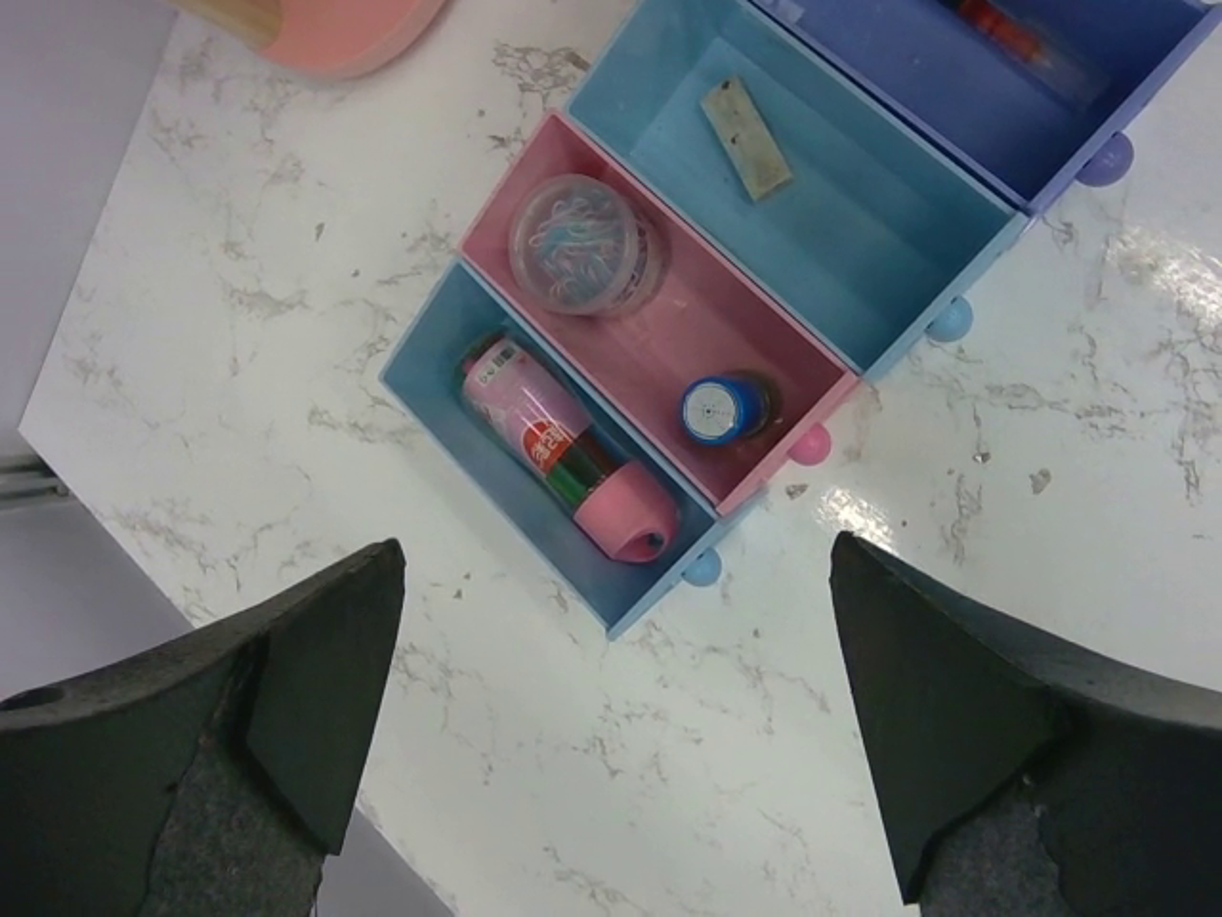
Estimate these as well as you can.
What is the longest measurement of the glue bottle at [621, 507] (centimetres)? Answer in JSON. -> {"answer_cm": 13.3}
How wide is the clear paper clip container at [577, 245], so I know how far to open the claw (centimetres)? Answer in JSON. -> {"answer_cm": 7.1}
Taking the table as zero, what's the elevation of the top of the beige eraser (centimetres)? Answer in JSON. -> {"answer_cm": 1.7}
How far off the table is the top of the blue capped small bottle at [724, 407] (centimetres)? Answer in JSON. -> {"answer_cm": 6.9}
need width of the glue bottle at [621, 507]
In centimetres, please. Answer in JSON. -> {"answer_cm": 3.7}
